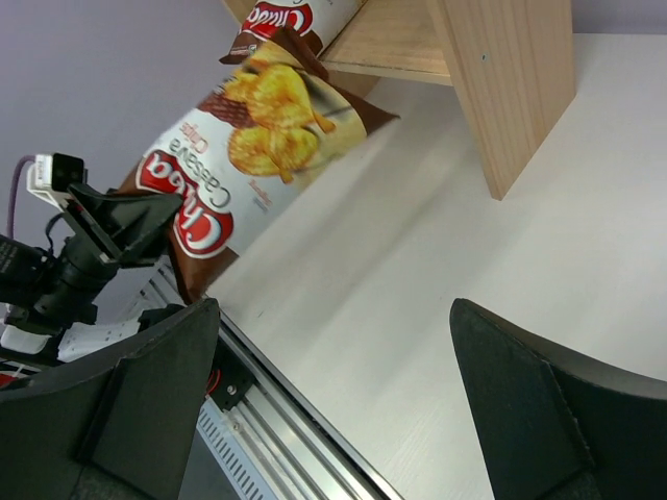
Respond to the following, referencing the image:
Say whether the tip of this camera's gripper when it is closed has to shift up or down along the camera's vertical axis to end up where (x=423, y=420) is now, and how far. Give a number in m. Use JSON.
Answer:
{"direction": "down", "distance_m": 0.173}

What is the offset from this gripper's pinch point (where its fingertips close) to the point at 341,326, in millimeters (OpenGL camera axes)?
(7, -84, -439)

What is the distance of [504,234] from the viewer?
0.535 m

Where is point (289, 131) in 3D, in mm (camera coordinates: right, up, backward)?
(-43, 108, -360)

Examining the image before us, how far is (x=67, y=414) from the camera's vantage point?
0.067 meters

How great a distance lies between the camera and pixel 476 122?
45.3cm

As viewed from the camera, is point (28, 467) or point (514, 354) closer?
point (28, 467)

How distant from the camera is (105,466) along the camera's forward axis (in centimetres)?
7.7

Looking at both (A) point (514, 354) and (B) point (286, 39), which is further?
(B) point (286, 39)

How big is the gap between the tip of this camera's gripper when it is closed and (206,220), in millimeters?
246

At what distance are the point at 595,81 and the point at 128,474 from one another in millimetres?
711

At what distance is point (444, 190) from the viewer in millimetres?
619

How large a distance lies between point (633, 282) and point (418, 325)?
0.794 ft

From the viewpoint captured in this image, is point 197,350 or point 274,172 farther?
point 274,172

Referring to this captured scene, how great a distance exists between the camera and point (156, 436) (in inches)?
3.89

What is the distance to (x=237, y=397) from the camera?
0.603 metres

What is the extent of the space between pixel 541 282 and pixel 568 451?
45.4cm

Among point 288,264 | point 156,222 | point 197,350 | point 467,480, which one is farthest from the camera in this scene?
point 288,264

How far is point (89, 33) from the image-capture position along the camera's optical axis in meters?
0.640

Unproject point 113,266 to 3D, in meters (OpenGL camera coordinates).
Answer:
(-0.225, -0.012, -0.406)

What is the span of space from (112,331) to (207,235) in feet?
1.043

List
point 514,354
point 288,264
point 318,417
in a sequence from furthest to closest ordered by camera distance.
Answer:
point 288,264, point 318,417, point 514,354

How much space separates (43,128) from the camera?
65.2cm

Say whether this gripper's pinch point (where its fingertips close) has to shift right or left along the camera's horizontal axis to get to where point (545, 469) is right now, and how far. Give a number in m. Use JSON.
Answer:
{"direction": "right", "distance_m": 0.044}

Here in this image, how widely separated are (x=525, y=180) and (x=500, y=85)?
15.7cm

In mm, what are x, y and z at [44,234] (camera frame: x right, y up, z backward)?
(-514, 34, -707)

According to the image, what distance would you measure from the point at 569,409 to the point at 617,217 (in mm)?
499
